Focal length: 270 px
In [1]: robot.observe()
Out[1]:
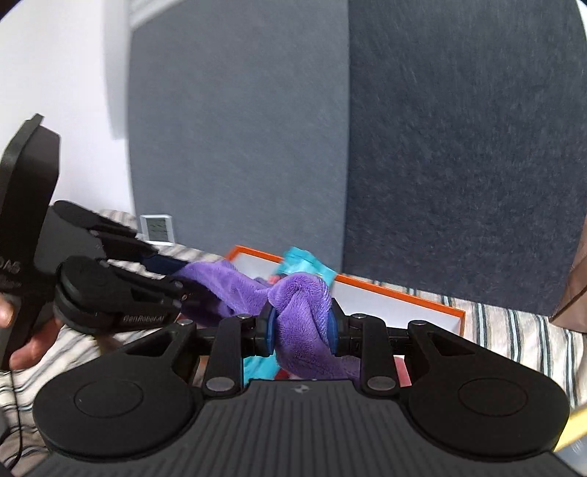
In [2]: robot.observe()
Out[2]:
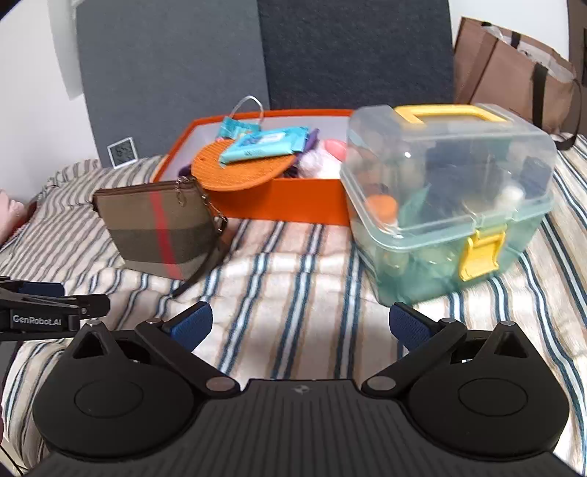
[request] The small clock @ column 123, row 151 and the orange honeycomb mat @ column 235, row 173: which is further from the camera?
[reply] small clock
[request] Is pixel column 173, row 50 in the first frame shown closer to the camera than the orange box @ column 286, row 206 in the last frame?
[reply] No.
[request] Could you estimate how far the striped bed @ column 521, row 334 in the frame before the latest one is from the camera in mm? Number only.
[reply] 301
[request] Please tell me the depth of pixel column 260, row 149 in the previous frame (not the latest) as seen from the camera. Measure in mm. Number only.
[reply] 415
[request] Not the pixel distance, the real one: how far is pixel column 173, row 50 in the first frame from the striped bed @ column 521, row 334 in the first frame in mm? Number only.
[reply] 816
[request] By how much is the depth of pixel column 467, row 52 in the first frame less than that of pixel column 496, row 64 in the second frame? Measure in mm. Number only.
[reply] 63
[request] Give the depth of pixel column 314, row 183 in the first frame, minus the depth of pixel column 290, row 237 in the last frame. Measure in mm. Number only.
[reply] 53
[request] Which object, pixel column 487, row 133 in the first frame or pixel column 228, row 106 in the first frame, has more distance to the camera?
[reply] pixel column 228, row 106 in the first frame
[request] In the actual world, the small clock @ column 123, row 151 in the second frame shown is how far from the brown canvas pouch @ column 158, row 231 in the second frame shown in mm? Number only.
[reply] 455
